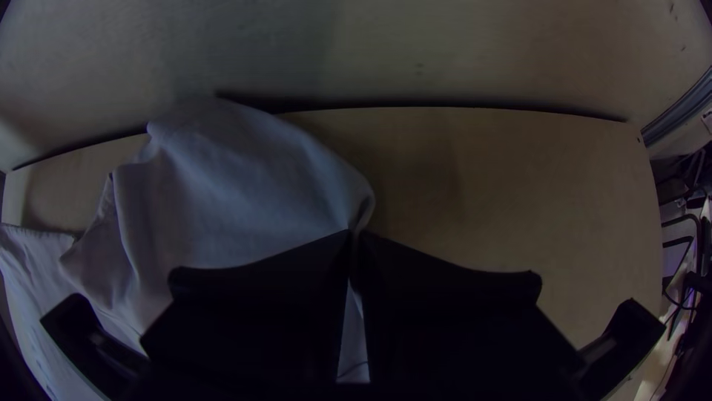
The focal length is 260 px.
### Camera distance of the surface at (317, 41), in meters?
roughly 0.113 metres

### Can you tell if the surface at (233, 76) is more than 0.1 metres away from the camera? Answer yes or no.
yes

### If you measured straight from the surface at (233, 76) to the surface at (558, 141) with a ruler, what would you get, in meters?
roughly 0.216 metres

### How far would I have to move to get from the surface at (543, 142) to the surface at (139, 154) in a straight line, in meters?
roughly 0.252 metres

